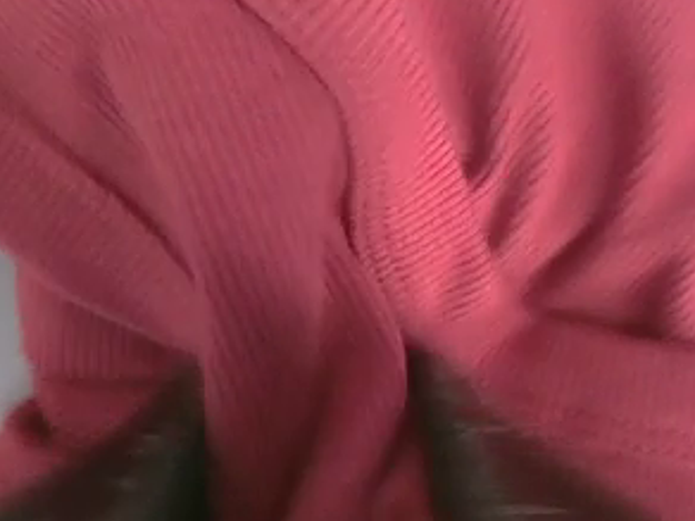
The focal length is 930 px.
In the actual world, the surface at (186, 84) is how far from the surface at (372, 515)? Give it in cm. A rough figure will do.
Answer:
Approximately 6 cm.
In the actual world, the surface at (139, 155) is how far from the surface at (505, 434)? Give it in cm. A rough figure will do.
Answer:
Approximately 6 cm.
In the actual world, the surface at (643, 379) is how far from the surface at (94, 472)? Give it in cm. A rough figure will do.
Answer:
Approximately 9 cm.
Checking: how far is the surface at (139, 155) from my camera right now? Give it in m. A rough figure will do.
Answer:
0.12 m, roughly.
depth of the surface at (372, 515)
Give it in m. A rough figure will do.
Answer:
Looks like 0.12 m.
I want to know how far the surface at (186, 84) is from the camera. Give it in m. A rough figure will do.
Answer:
0.11 m.
